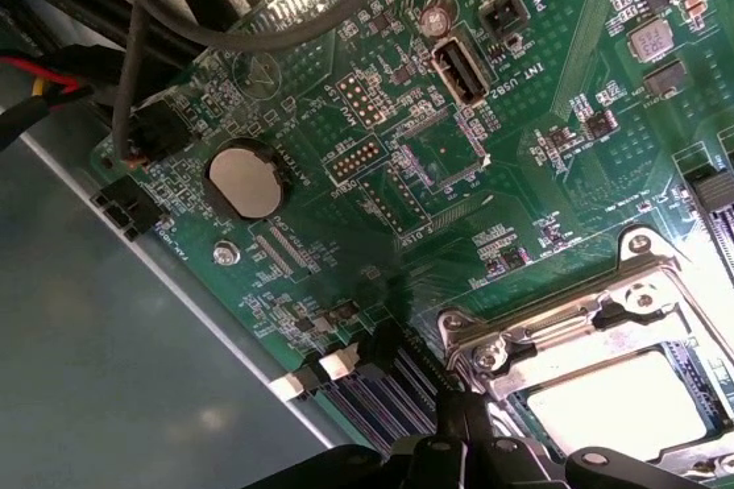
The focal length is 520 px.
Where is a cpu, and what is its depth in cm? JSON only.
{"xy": [629, 405], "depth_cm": 14.9}
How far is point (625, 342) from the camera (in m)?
0.139
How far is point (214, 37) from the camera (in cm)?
8.8
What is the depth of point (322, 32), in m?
0.089
